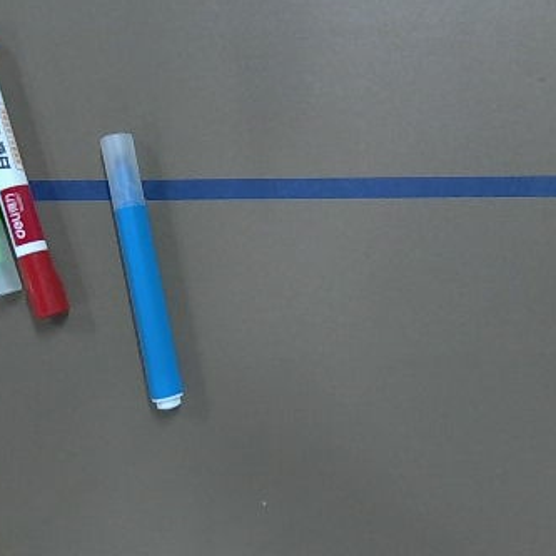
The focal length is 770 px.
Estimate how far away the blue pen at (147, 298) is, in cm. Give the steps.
Actual size ≈ 13.3 cm
Endpoints: (114, 133), (169, 408)
Size in the image = √((169 − 114)² + (408 − 133)²) = 280 px
Depth = focal length × actual size / size in the image = 770 × 13.3 / 280 = 36.6 cm
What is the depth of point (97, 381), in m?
0.378
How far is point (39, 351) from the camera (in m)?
0.380
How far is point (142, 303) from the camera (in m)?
0.365
